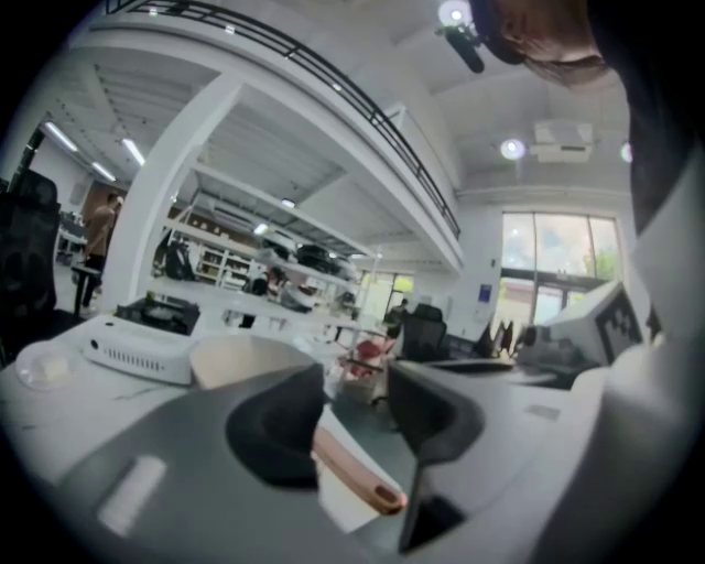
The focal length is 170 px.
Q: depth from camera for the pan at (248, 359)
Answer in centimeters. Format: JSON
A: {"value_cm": 39.5}
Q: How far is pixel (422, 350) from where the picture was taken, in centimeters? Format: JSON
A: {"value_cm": 160.1}
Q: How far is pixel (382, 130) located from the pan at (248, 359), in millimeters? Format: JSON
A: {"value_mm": 2920}
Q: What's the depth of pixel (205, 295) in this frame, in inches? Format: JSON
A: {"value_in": 37.6}
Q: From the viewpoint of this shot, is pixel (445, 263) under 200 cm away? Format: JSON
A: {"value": false}
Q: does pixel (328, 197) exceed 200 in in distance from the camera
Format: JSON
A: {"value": false}
